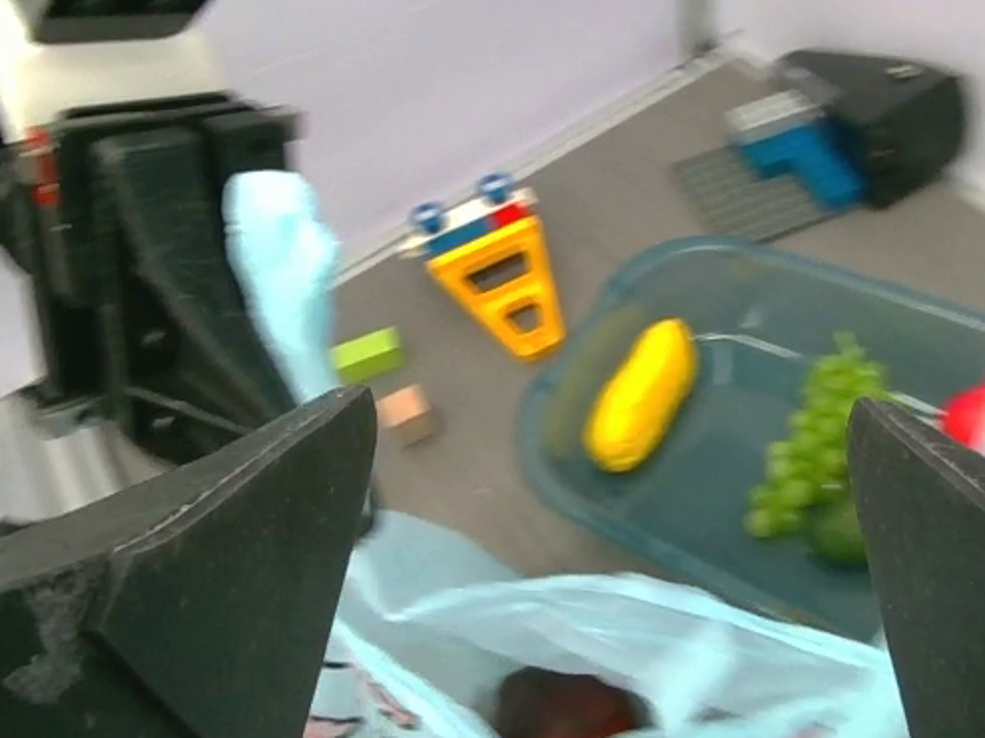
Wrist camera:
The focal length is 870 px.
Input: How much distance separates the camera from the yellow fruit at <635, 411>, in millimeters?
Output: Around 607 millimeters.
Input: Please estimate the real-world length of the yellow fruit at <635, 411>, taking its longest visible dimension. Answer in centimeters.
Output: Around 12.5 centimeters.
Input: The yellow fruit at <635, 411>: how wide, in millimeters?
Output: Around 54 millimeters.
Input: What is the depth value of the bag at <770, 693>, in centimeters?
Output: Around 27.1 centimeters.
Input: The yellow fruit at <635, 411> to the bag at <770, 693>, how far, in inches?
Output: Around 13.5 inches.
